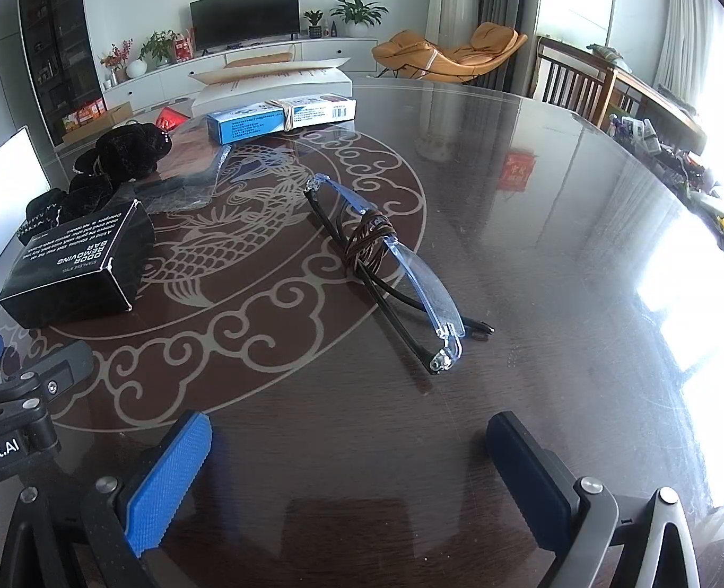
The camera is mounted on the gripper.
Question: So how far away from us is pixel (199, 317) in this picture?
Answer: 14.0 cm

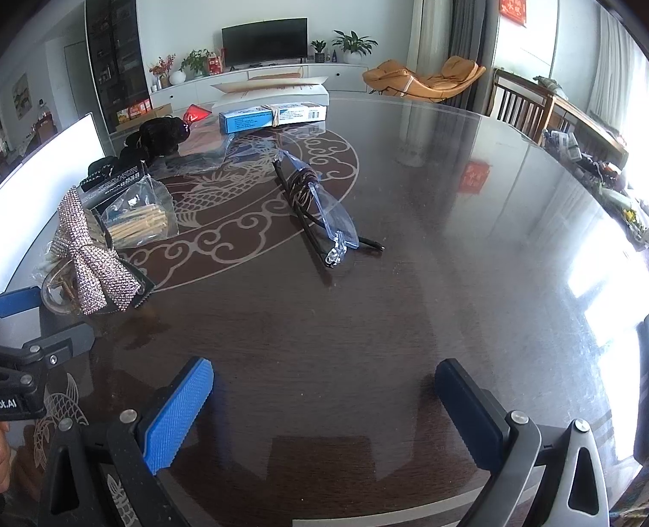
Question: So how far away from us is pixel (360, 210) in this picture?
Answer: 19.0 cm

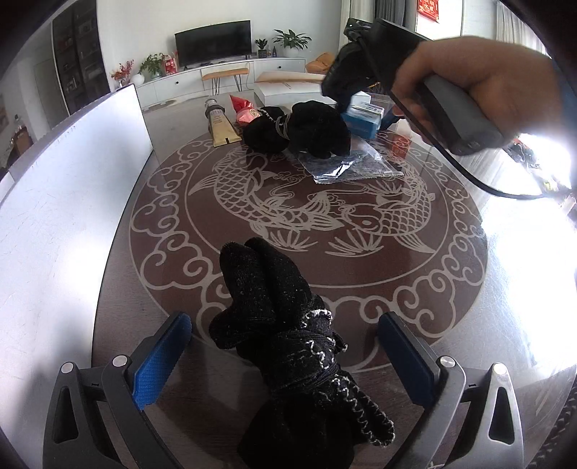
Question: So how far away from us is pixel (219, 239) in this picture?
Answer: 14.9 cm

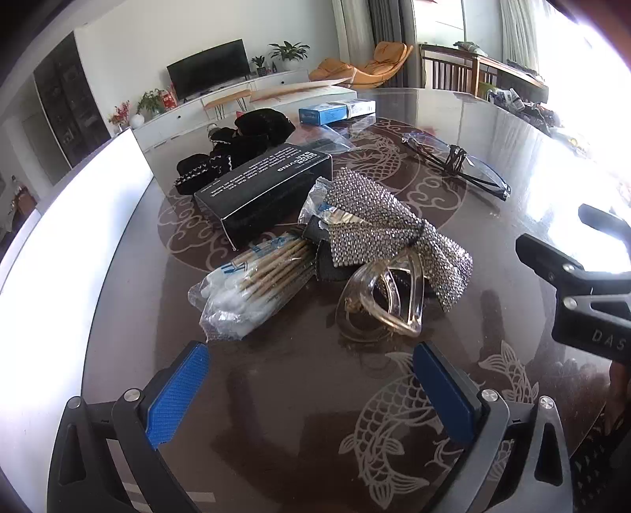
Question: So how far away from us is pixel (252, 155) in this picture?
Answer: 21.8 cm

